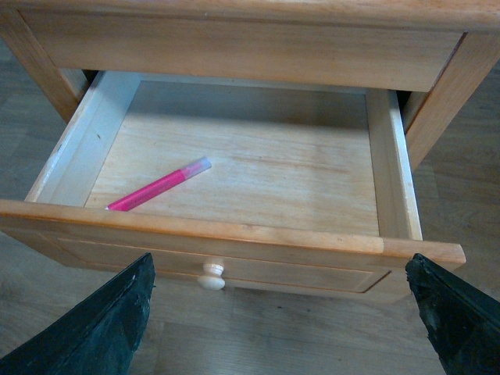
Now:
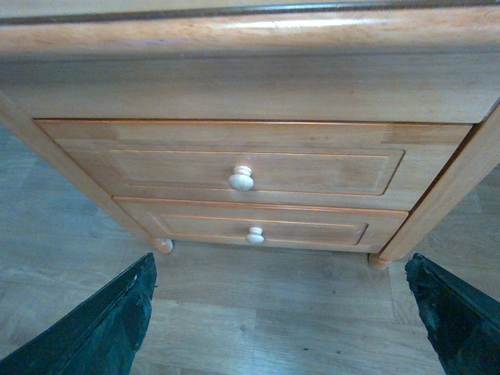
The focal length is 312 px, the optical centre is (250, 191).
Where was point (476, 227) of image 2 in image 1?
[434, 210]
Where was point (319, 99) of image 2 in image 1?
[307, 63]
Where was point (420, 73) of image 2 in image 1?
[384, 45]
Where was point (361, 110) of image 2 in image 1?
[339, 75]
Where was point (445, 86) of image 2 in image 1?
[402, 57]
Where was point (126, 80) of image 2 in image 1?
[152, 36]
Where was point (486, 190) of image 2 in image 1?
[444, 178]
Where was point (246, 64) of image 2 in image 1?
[253, 28]
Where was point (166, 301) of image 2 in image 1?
hidden
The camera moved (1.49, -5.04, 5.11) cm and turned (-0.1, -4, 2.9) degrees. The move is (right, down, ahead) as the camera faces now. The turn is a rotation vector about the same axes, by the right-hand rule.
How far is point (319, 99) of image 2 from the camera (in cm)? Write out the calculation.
In image 1: (307, 63)
Lens distortion: small
Corrected for the turn = (307, 63) rotated by (0.1, 4, -2.9) degrees = (323, 57)
Parallax in y = 57 - 99 = -42 px
Pixels from centre = 57 - 191 = -134 px
Depth = (focal length * move down - pixels from centre * move ahead) / parallax = (312 * (-5.04) - (-134) * 5.11) / (-42) = (-1572.48 - (-684.74)) / (-42) = -887.74 / (-42) = 21.1 cm
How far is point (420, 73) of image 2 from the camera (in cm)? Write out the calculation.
In image 1: (384, 45)
Lens distortion: small
Corrected for the turn = (384, 45) rotated by (0.1, 4, -2.9) degrees = (403, 32)
Parallax in y = 32 - 73 = -41 px
Pixels from centre = 32 - 191 = -159 px
Depth = (focal length * move down - pixels from centre * move ahead) / parallax = (312 * (-5.04) - (-159) * 5.11) / (-41) = (-1572.48 - (-812.49)) / (-41) = -759.99 / (-41) = 18.5 cm
